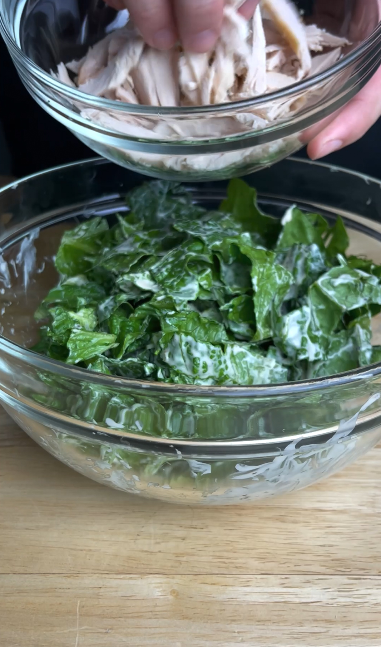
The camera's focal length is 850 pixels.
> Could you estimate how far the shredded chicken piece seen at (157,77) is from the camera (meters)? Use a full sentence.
The z-distance from the camera to the shredded chicken piece seen at (157,77) is 0.372m.
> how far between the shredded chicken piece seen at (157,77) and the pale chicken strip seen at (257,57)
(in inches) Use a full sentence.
Measured in 3D, the distance from the shredded chicken piece seen at (157,77) to the pale chicken strip seen at (257,57) is 1.7in.
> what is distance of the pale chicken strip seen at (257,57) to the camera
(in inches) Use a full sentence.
The pale chicken strip seen at (257,57) appears at a camera distance of 14.4in.
